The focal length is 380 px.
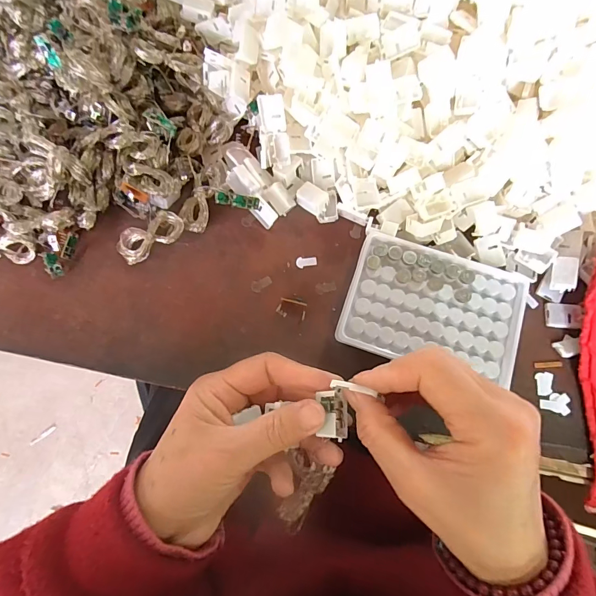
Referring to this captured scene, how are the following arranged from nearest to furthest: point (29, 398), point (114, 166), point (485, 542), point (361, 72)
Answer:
point (485, 542)
point (361, 72)
point (114, 166)
point (29, 398)

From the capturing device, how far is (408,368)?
184 mm

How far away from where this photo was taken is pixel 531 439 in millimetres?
166

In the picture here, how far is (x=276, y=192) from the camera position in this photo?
1.052 ft

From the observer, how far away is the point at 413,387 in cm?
18.2

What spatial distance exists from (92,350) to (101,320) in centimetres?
2.5

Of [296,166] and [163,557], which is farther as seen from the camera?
[296,166]

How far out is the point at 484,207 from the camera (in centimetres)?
30.5

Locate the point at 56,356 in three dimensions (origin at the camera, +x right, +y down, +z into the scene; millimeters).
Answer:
(-195, 47, 306)

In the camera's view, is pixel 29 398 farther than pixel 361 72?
Yes

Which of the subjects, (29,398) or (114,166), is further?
(29,398)

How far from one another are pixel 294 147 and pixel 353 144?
53mm

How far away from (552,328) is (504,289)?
5.7 cm

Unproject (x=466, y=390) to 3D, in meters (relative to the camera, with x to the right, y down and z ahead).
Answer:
(0.074, 0.041, 0.169)

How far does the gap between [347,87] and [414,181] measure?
89 millimetres

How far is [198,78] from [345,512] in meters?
0.402

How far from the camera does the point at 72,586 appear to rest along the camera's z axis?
0.613 ft

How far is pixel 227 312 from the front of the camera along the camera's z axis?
31.5cm

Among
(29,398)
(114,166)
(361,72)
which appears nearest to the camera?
(361,72)

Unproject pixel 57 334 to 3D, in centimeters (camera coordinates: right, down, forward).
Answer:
(-19.5, 3.0, 30.7)

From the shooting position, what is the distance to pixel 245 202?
0.309 meters

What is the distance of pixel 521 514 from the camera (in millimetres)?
174

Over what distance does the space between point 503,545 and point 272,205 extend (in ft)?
0.883
